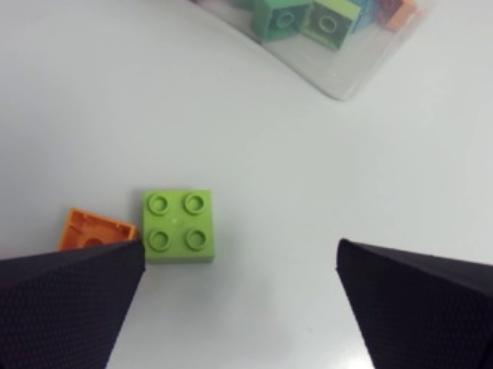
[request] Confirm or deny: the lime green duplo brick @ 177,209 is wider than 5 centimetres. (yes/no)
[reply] No
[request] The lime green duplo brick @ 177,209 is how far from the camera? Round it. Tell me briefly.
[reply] Maybe 15 centimetres.
